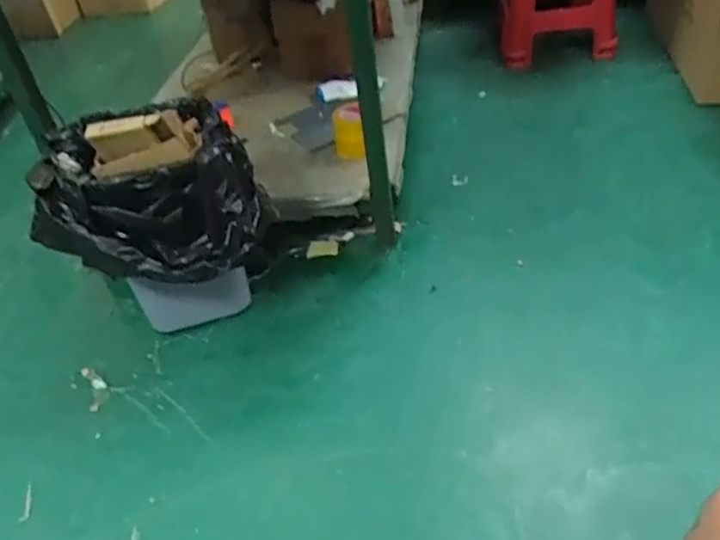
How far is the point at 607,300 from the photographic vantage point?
130.5 cm

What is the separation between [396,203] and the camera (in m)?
1.447

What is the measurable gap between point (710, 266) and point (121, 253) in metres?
1.111

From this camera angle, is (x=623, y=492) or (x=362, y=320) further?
(x=362, y=320)

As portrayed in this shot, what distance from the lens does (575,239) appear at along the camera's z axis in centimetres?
140.0

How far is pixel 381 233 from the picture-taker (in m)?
1.490

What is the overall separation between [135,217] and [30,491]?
497 mm

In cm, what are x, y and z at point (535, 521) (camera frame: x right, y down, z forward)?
(25.6, 36.7, 94.2)

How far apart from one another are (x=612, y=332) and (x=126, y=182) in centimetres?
94.5

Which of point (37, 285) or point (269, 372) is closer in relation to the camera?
point (269, 372)

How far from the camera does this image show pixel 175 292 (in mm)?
1292

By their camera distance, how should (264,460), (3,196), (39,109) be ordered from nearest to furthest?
(264,460) → (39,109) → (3,196)

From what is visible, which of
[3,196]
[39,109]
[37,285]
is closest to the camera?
[39,109]

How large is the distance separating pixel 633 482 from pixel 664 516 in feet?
0.199

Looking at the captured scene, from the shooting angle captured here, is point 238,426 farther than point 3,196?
No

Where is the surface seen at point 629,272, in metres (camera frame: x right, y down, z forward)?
(0.547, 0.004, 1.311)

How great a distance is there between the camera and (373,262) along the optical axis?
1449 mm

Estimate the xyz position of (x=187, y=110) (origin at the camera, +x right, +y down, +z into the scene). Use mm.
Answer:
(-336, -310, 1253)

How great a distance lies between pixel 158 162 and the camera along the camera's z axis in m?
1.142

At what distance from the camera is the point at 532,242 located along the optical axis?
1404 mm

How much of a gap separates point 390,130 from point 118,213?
0.779 meters

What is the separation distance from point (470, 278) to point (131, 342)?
72.6 cm

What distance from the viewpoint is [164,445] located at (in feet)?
3.714
